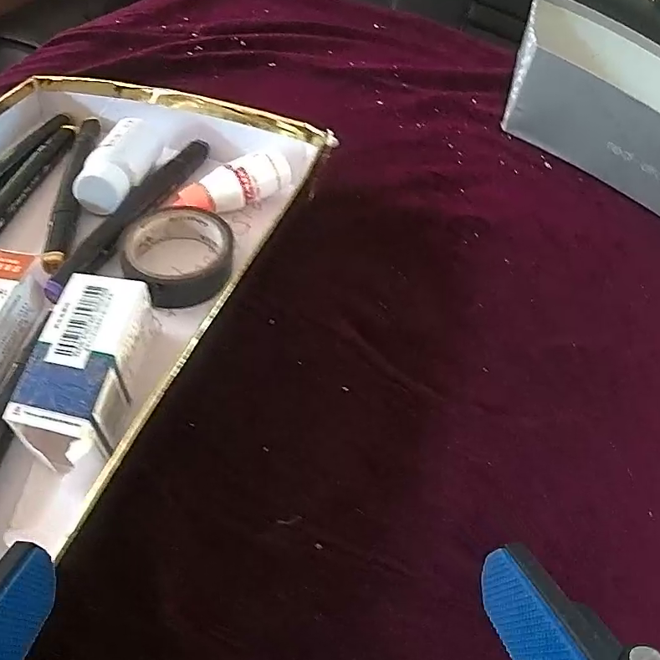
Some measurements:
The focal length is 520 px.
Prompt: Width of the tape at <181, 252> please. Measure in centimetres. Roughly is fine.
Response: about 5 centimetres

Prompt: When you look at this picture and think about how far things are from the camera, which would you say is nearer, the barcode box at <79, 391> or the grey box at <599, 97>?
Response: the barcode box

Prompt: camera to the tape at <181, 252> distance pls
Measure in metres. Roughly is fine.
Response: about 0.26 metres

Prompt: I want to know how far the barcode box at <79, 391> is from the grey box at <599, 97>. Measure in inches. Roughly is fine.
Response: about 17 inches

